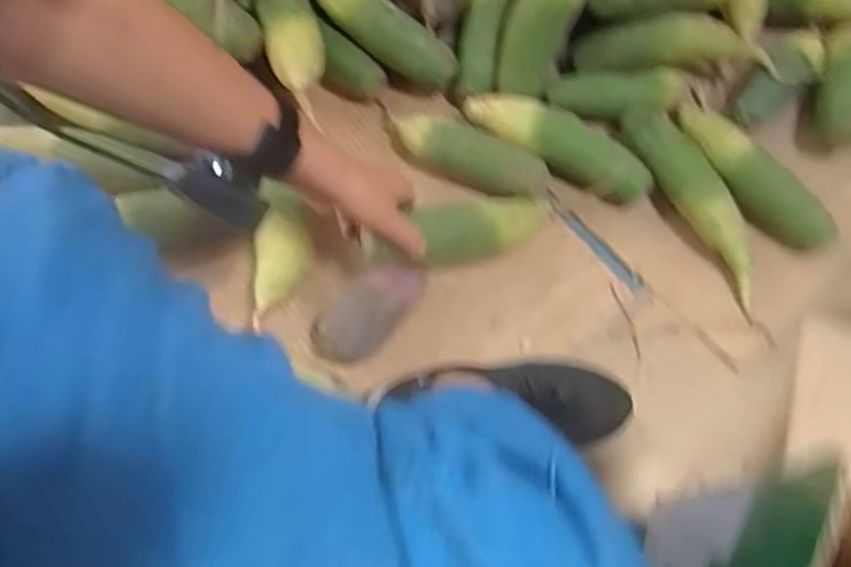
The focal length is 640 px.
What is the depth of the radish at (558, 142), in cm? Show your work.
Endpoints: (482, 94), (646, 194)
Actual span: about 21.2 cm
Span in the image = sqrt((646 - 482)^2 + (194 - 94)^2) = 192 px
Distance = focal length * actual span / span in the image = 640 * 21.2 / 192 = 70.7 cm
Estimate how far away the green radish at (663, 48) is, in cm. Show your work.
Endpoints: (572, 53), (770, 58)
Actual span: about 22.4 cm
Span in the image = sqrt((770 - 572)^2 + (58 - 53)^2) = 198 px
Distance = focal length * actual span / span in the image = 640 * 22.4 / 198 = 72.4 cm
